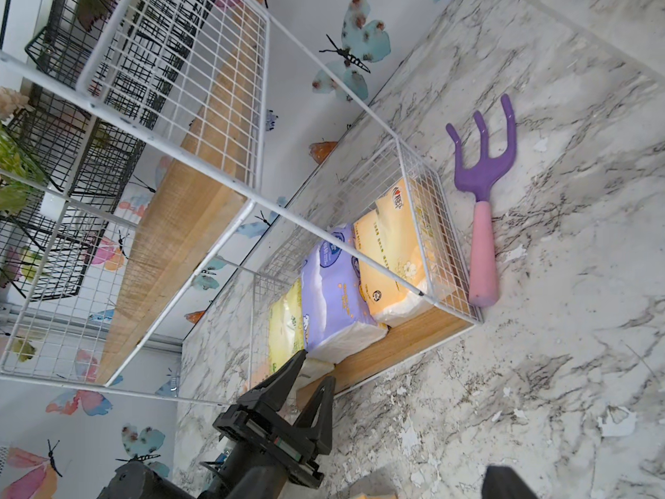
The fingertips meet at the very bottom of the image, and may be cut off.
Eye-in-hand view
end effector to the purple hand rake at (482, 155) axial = 355mm
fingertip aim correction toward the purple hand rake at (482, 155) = 122mm to the right, 35mm up
